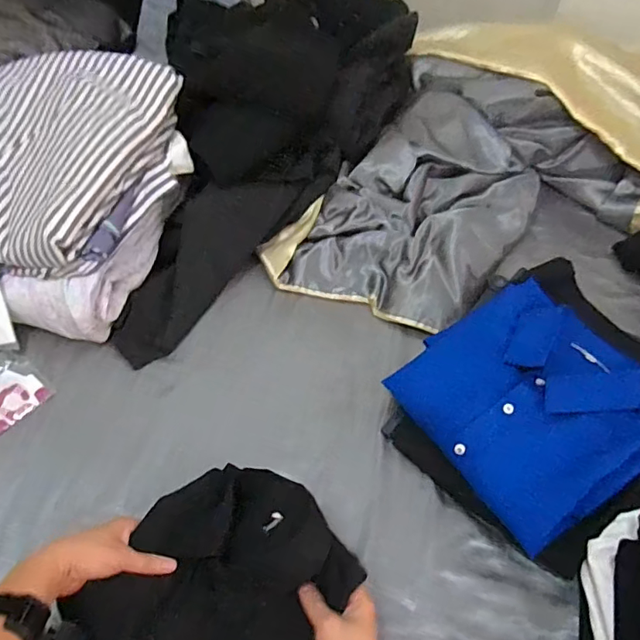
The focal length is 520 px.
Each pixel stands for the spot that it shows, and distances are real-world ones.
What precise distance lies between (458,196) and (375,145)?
6.33 inches

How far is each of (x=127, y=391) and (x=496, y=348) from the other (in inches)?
19.32

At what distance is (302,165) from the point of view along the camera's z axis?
86.9 cm

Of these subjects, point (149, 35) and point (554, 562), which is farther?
point (149, 35)

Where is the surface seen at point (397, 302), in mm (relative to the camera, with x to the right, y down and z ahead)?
(116, -22, 784)

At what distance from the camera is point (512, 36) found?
102.0 cm

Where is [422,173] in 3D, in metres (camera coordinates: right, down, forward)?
(0.166, -0.232, 0.877)

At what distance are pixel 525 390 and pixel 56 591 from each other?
1.804 ft

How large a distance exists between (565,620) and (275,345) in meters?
0.50

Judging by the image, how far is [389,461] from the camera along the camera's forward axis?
0.65 metres

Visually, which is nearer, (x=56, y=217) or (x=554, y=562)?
(x=554, y=562)

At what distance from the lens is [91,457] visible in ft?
2.08

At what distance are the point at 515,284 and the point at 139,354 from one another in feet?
1.75

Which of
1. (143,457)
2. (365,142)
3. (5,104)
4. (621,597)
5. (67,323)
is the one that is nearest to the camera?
(621,597)

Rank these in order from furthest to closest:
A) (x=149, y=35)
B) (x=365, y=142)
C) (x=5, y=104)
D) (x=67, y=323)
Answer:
1. (x=149, y=35)
2. (x=365, y=142)
3. (x=5, y=104)
4. (x=67, y=323)

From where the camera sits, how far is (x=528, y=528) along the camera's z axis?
54.9cm

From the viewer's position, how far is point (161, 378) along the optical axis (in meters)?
0.71

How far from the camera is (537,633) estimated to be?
517mm

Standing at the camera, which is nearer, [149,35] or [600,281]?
[600,281]

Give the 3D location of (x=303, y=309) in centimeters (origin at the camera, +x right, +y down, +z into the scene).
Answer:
(-2.4, -1.2, 79.5)

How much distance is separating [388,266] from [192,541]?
0.49 metres

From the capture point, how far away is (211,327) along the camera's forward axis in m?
0.77

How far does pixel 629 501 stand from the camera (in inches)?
22.65
